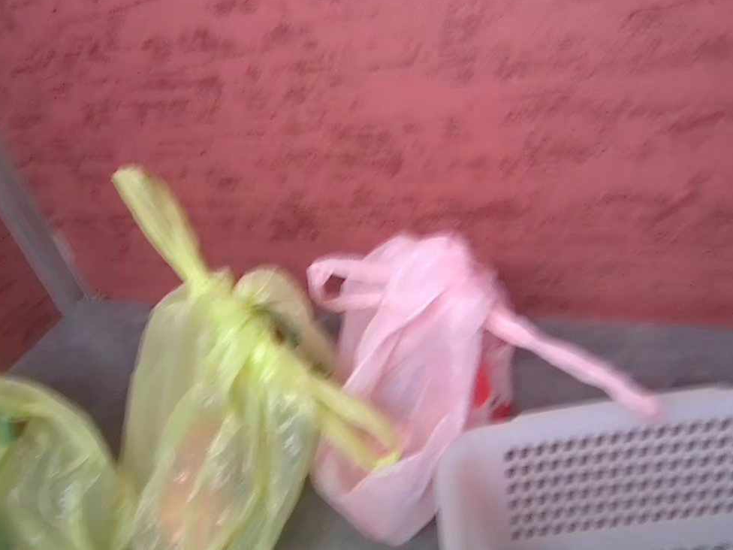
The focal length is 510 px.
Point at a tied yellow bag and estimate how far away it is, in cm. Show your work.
Location: (235, 401)
Edge pixels: (125, 423), (384, 419)
Span in pixels = sqrt((384 - 125)^2 + (423 - 419)^2) = 259 px
Physical span: about 19.2 cm
Distance from the camera = focal length * physical span / span in pixels = 510 * 19.2 / 259 = 37.8 cm
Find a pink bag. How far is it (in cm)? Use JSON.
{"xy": [430, 323], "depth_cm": 37.2}
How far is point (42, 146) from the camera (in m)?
0.68
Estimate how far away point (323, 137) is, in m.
0.55
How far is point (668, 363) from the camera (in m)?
0.51
